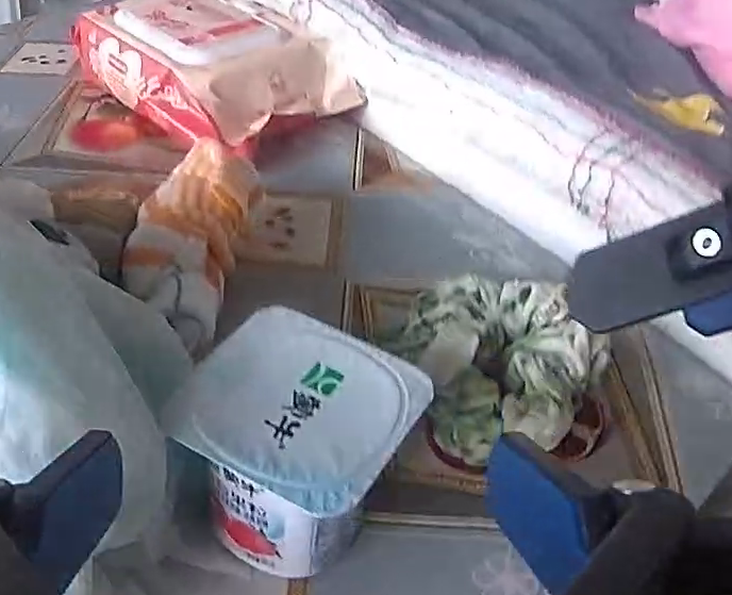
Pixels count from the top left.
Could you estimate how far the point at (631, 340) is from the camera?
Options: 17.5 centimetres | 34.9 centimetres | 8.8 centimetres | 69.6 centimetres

34.9 centimetres

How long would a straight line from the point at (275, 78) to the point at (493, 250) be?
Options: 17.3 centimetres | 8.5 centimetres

17.3 centimetres

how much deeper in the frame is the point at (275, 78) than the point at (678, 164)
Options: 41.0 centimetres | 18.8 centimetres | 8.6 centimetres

8.6 centimetres

